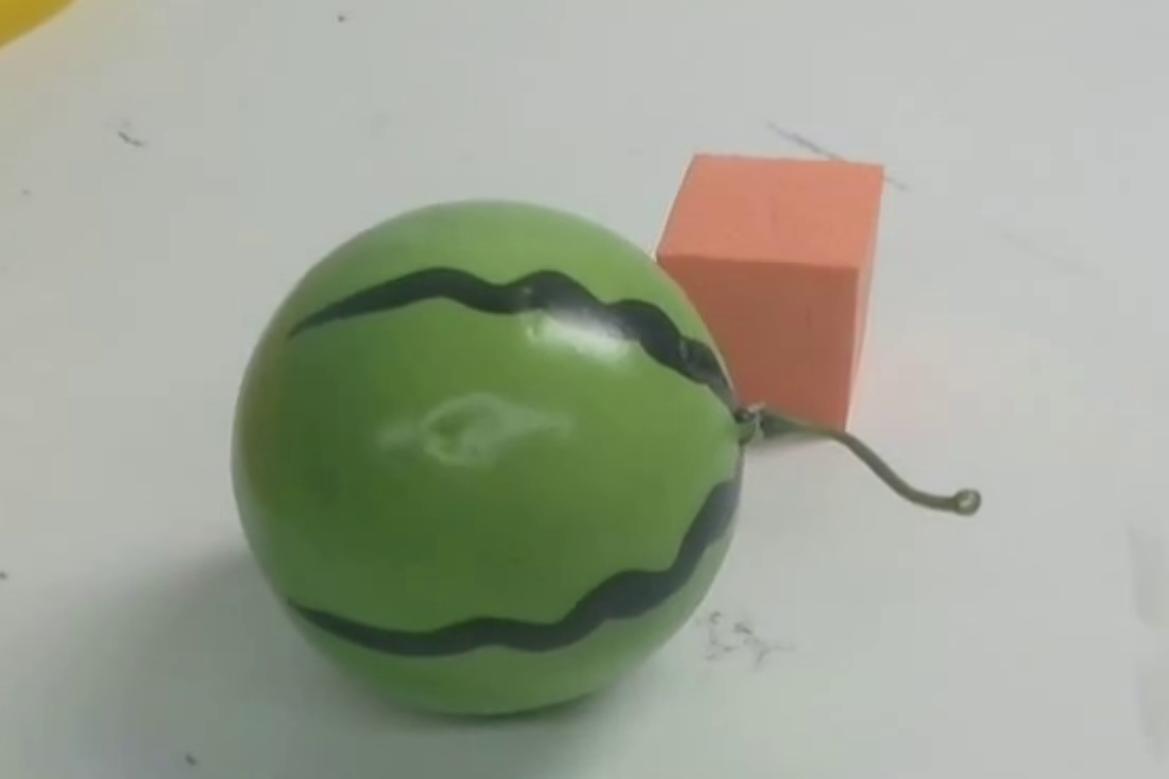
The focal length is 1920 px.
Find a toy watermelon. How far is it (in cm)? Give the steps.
Pixel: (488, 460)
Endpoints: (457, 202), (669, 638)
Size in pixels = √((669 − 457)² + (638 − 202)²) = 485 px
Physical size ≈ 6.8 cm
Depth = focal length × physical size / size in pixels = 1920 × 6.8 / 485 = 26.9 cm
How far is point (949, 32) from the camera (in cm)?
43.1
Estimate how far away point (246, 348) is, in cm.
37.7
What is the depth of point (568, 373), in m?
0.25
